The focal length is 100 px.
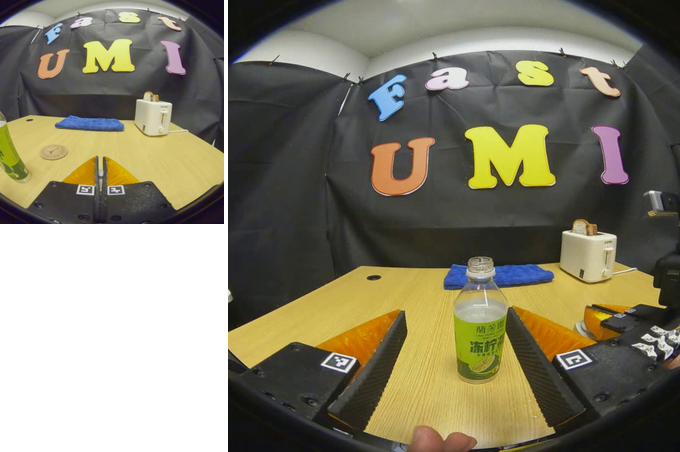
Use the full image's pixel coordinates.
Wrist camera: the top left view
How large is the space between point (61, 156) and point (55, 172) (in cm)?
6.6

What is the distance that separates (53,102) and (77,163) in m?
0.630

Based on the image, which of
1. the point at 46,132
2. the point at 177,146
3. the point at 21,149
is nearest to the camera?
the point at 21,149

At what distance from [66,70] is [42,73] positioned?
0.827 feet

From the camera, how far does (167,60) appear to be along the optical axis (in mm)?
512

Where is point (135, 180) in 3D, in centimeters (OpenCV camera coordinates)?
(2.6, 7.8, 7.7)

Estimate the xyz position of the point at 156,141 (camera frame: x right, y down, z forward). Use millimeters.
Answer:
(185, 135, 371)

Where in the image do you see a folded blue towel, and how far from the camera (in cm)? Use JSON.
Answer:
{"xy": [90, 123], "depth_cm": 53.1}

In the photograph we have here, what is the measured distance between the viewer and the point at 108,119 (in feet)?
1.972

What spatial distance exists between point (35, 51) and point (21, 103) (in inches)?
25.87

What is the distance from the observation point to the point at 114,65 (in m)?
0.609

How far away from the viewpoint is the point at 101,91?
641 millimetres

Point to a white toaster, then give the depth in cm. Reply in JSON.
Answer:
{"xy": [153, 117], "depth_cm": 40.6}

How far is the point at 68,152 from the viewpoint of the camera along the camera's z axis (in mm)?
269

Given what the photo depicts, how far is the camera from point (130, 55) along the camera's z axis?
0.576m

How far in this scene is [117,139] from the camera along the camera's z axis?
0.393 metres

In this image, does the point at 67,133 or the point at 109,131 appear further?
the point at 109,131

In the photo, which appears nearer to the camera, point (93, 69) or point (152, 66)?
point (152, 66)

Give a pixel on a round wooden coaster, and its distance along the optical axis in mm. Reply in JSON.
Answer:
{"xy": [53, 152], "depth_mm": 246}

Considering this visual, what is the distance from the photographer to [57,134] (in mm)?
384

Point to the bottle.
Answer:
(1, 147)
